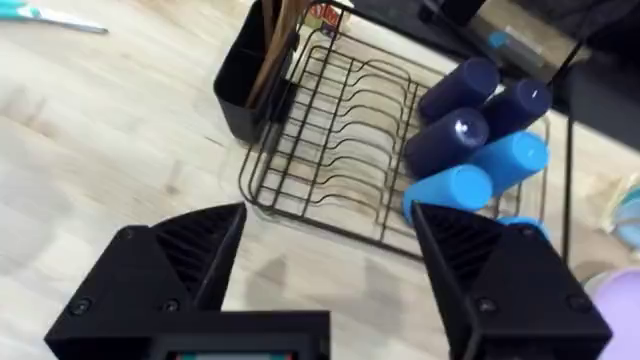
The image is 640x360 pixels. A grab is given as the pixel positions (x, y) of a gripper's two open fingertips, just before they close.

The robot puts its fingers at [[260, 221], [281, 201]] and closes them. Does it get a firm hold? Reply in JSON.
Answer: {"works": true}

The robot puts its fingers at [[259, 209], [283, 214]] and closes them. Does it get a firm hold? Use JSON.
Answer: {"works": false, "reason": "too_narrow"}

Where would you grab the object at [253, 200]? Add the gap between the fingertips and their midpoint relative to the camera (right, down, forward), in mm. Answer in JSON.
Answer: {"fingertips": [[263, 221], [279, 202]], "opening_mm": 31, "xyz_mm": [-68, 48, 469]}

